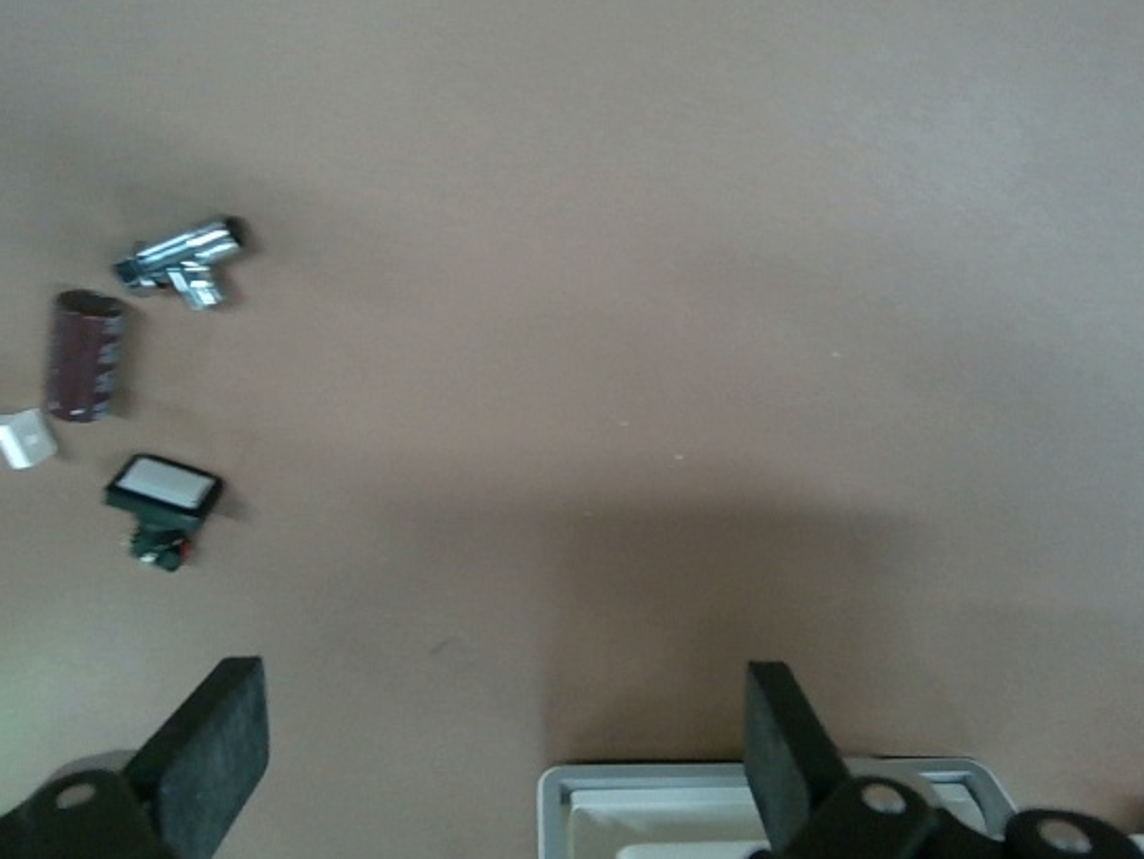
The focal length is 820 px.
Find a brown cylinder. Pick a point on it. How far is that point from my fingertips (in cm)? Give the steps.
Where the fingertips would meet: at (504, 705), depth ~ 16.4 cm
Brown cylinder: at (84, 317), depth ~ 38.5 cm
Forward = object depth - fingertip depth = 38.5 - 16.4 = 22.1 cm
Right of the fingertips ~ -21.4 cm
Down from the fingertips ~ -10.1 cm
Total distance = sqrt(forward**2 + right**2 + down**2) = sqrt(22.1**2 + (-21.4)**2 + (-10.1)**2) = 32.4 cm
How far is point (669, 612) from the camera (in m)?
0.474
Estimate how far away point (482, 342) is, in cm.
41.1
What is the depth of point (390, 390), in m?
0.422
